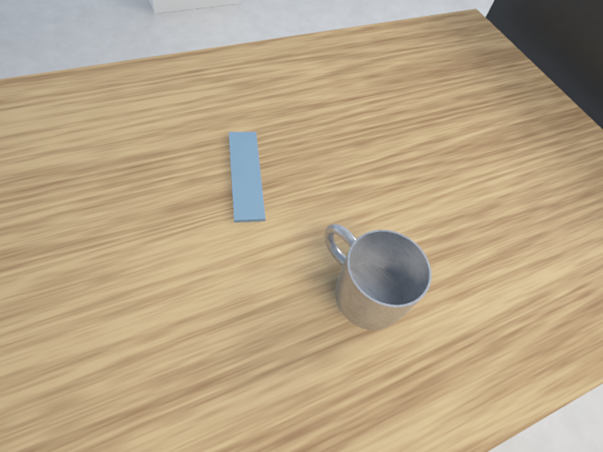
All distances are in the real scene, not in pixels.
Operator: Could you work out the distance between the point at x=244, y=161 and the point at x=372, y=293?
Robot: Roughly 20.7 cm
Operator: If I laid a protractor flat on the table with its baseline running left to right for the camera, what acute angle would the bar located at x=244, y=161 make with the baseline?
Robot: Roughly 82 deg
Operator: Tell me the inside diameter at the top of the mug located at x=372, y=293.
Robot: Roughly 7.1 cm
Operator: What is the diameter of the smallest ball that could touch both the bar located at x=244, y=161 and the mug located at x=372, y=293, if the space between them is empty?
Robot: Roughly 7.0 cm
